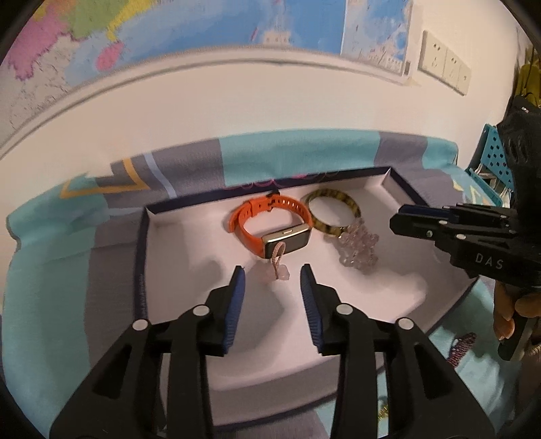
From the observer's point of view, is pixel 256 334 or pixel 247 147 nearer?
pixel 256 334

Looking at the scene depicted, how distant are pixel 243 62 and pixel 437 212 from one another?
0.807 ft

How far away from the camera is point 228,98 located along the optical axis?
0.21 meters

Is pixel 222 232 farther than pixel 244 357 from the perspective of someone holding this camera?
Yes

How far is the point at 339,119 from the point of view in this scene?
0.894 feet

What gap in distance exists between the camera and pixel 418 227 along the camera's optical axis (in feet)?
0.45

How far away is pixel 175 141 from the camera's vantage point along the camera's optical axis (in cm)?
22.2

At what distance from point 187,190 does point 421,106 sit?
45.4 cm

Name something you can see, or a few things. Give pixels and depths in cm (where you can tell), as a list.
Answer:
- orange smartwatch [271, 224]: 20.1 cm
- tortoiseshell bangle [332, 211]
- clear crystal bead bracelet [357, 245]
- white-lined tray [189, 256]: 17.1 cm
- dark beaded bracelet [461, 346]
- blue perforated rack [490, 158]

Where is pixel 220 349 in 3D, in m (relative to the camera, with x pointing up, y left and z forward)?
(-0.048, 0.019, 0.064)

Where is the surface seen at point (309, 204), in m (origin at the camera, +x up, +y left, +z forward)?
(0.015, -0.040, 0.222)

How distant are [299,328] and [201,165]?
8.03 inches

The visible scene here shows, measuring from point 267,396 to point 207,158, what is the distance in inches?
9.58

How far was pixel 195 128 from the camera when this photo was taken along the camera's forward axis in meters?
0.22

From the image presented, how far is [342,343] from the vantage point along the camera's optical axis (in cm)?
6.4

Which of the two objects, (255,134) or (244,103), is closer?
(244,103)

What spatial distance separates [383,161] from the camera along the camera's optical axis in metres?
0.33

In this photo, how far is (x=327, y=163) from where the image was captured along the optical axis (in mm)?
294
